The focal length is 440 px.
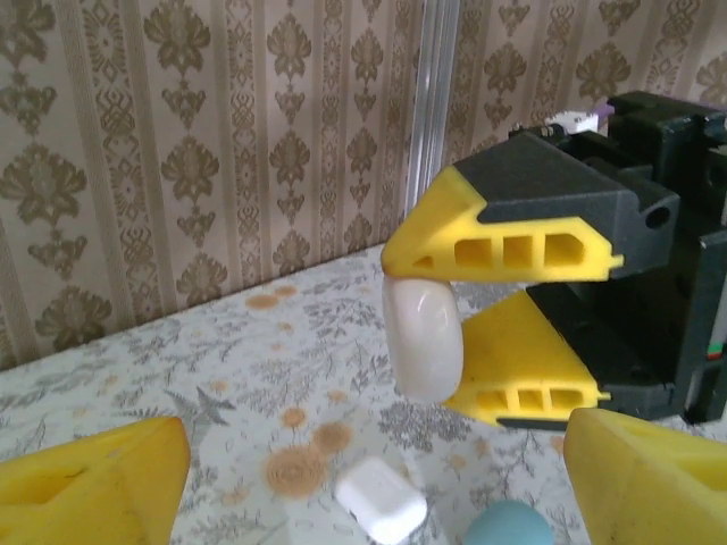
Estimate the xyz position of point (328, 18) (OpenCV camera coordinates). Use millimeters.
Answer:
(-50, -329, 568)

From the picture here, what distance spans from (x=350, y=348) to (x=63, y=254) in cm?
29.5

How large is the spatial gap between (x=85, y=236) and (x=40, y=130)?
0.103 metres

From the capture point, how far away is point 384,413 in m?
0.380

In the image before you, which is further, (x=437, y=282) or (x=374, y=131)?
(x=374, y=131)

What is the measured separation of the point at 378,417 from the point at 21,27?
16.91 inches

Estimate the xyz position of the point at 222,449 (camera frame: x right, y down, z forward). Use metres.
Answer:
(-0.110, 0.133, 0.333)

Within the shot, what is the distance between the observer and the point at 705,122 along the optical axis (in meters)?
0.117

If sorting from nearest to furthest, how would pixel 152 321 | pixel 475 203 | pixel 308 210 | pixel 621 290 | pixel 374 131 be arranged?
pixel 475 203, pixel 621 290, pixel 152 321, pixel 308 210, pixel 374 131

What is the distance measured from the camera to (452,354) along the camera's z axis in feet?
0.422

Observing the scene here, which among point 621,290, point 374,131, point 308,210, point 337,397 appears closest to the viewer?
point 621,290

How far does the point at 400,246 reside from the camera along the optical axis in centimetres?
13.7

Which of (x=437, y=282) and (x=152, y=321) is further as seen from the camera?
(x=152, y=321)

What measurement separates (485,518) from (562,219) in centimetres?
22.2

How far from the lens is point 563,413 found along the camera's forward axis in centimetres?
14.9

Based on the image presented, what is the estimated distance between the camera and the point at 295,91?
56.5cm

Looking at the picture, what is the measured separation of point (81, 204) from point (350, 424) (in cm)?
32.7

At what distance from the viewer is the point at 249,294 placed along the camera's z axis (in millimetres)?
567

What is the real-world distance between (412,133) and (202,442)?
23.85 inches

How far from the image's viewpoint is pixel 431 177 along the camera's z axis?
79.2 centimetres

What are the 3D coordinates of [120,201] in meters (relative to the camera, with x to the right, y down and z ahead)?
(-0.250, -0.073, 0.447)

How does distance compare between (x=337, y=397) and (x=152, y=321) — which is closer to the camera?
(x=337, y=397)

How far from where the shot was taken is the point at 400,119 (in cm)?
73.4
